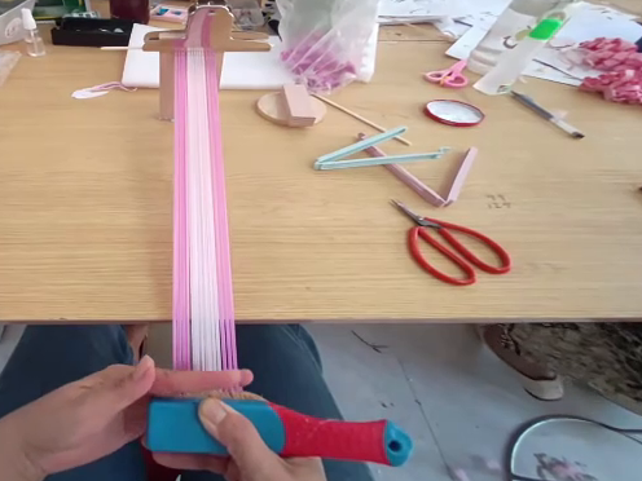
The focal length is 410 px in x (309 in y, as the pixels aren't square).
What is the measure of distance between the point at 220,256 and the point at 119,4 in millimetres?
688

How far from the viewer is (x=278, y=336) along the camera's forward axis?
61.5 centimetres

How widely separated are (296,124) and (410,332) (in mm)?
871

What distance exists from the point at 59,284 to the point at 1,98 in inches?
15.44

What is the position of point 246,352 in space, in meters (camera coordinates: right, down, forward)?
(-0.099, 0.189, 0.586)

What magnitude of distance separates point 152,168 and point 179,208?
128mm

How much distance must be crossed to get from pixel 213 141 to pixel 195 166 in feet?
0.13

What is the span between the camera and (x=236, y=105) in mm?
552

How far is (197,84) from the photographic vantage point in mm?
383

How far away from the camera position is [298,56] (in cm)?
57.6

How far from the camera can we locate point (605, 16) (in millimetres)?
965

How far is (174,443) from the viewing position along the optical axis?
0.29 meters

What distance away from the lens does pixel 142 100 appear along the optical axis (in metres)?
0.51

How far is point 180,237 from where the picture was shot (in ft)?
1.13

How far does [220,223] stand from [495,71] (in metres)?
0.58

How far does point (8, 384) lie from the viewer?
44.2cm

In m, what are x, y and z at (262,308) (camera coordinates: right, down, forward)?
(-0.050, 0.075, 0.372)

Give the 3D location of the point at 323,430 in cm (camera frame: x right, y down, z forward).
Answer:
(-0.6, 14.8, 30.7)
